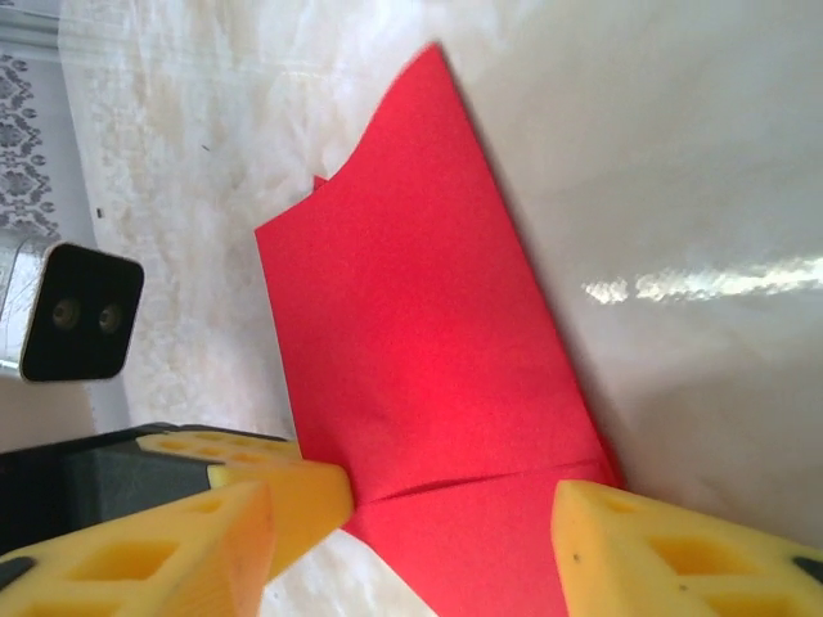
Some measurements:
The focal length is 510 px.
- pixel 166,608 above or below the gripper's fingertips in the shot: below
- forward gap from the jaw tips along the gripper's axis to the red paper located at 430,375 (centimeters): 4.0
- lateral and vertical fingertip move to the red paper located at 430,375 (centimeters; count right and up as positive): (0.4, 0.3)
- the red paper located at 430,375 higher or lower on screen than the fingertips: higher
